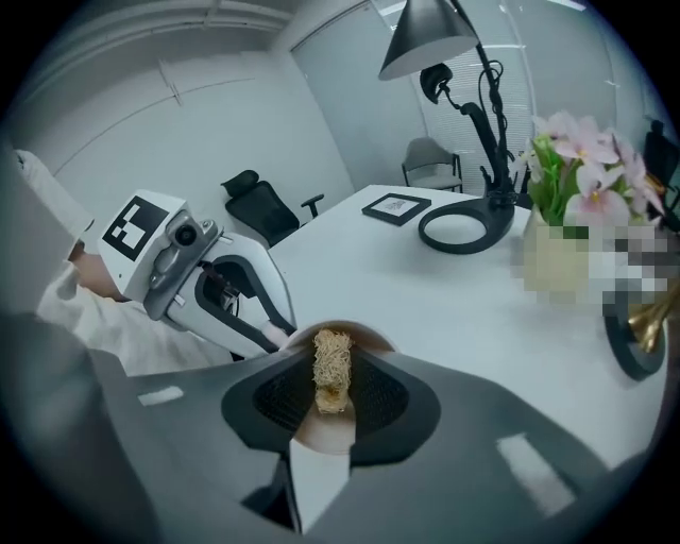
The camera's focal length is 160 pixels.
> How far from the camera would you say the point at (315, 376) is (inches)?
3.8
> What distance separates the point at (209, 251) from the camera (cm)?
12.1
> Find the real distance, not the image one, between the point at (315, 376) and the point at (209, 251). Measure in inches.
5.3
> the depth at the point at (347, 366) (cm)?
9.8
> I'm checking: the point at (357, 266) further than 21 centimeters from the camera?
yes
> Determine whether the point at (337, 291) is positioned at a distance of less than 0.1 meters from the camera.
no
